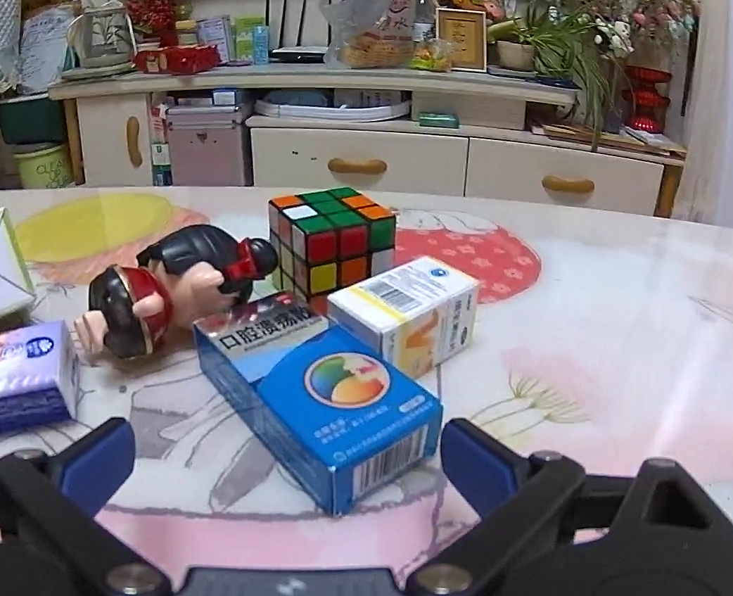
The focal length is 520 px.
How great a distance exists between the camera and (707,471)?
174 millimetres

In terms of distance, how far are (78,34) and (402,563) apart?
1542 mm

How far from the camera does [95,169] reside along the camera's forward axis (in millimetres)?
1255

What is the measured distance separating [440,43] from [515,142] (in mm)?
282

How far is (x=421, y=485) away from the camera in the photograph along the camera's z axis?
0.569ft

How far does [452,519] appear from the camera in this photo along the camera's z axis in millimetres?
162

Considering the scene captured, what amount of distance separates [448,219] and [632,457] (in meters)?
0.227

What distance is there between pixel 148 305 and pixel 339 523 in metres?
0.117

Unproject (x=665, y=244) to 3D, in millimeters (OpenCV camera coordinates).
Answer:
(236, -41, 360)

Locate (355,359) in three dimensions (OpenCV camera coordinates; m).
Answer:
(-0.004, 0.023, 0.192)

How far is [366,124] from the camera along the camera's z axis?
3.769 ft

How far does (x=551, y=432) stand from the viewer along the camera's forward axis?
0.644ft

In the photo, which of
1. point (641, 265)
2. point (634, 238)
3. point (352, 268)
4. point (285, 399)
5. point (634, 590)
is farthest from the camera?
point (634, 238)

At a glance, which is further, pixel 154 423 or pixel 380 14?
pixel 380 14

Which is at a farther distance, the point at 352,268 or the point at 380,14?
the point at 380,14

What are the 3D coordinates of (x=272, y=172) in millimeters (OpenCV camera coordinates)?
(-218, -297, 1201)

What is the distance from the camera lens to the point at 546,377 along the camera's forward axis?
0.226m

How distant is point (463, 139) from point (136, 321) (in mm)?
1047

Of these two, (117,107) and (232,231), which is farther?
(117,107)

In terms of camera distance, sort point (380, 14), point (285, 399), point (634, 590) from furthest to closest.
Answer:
1. point (380, 14)
2. point (285, 399)
3. point (634, 590)

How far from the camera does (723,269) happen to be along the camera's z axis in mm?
332

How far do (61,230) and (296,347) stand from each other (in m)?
0.259

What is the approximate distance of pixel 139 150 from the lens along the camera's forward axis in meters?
1.218
